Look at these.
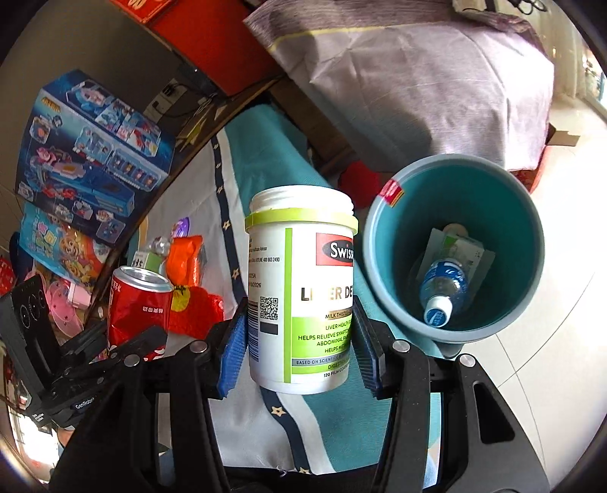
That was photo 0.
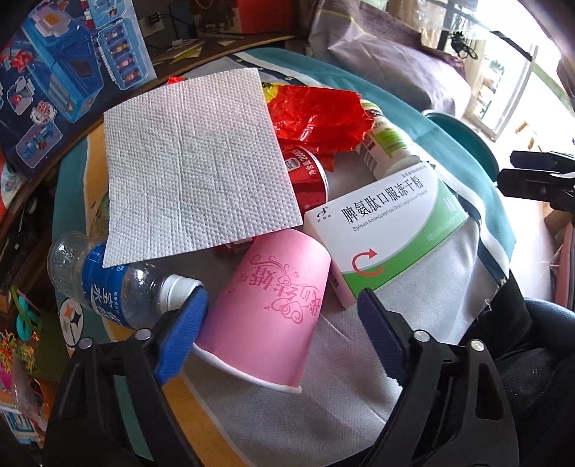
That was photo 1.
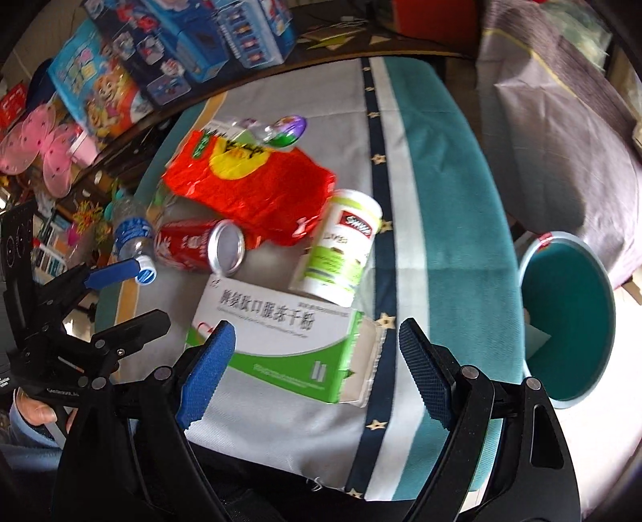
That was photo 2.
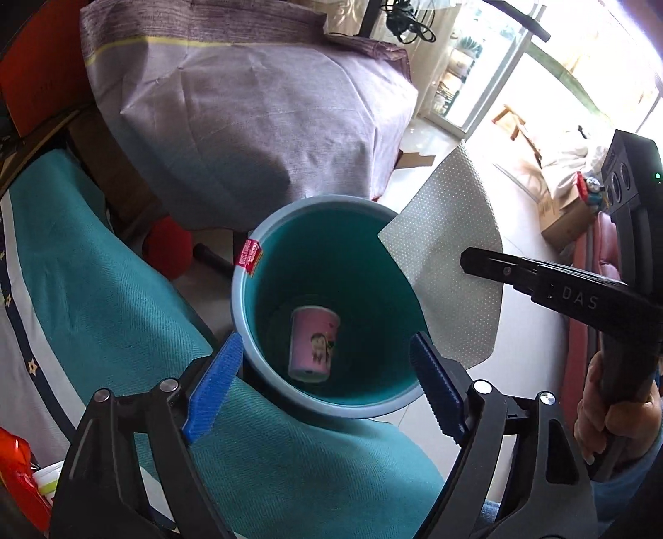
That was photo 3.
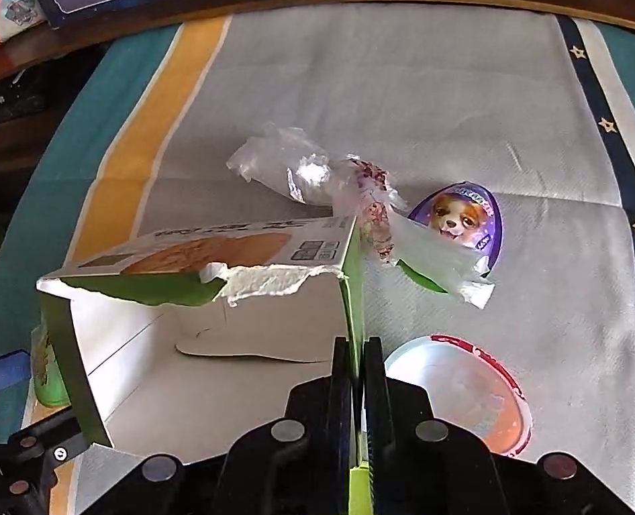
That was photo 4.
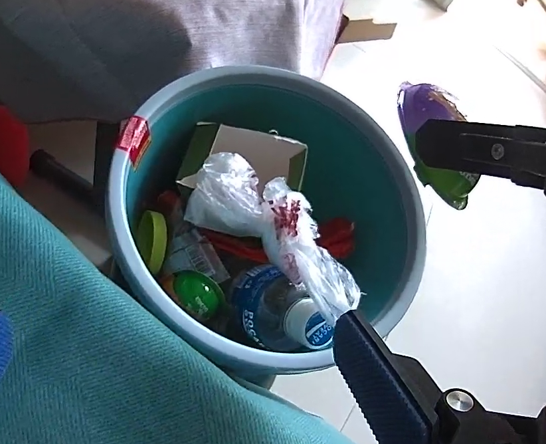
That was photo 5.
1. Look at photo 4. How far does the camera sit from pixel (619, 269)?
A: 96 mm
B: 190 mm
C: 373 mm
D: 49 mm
B
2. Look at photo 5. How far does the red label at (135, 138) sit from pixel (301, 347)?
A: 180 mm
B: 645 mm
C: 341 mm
A
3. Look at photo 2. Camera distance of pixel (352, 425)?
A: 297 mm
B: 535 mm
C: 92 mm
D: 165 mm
D
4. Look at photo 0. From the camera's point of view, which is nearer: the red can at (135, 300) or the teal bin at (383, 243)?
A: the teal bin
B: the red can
B
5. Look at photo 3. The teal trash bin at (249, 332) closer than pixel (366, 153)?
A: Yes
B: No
A
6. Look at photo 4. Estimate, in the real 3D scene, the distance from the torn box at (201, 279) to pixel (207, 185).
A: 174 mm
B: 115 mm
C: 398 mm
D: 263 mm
A
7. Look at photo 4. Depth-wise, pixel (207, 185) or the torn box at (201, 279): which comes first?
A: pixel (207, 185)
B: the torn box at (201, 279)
B
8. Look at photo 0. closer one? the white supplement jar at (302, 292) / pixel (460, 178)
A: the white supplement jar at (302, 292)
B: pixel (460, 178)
A
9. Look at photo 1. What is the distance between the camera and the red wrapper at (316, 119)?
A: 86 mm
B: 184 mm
B
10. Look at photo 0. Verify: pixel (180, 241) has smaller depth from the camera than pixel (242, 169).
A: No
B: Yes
B
